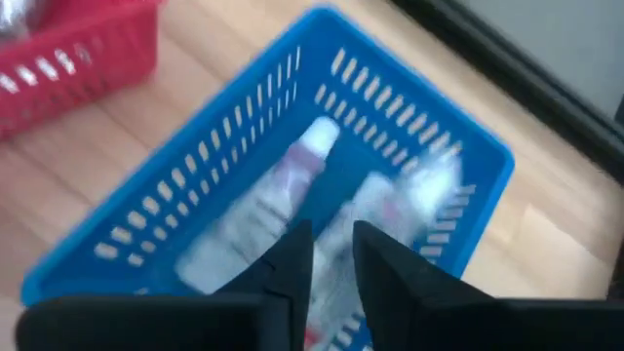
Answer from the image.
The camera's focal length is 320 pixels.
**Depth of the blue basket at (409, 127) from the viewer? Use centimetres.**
15.8 centimetres

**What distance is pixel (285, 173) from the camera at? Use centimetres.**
14.7 centimetres

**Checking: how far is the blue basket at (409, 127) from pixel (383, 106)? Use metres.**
0.017 metres

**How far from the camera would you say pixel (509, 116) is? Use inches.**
8.8 inches

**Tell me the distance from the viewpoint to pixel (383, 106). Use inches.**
6.2 inches

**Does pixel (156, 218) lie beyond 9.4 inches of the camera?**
No

